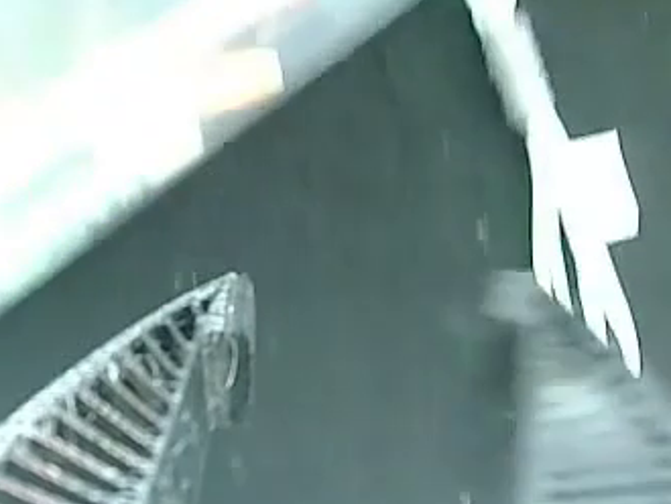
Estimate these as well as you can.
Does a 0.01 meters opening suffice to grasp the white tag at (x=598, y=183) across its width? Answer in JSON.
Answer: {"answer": false}
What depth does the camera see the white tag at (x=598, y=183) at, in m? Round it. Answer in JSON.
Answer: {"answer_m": 0.33}
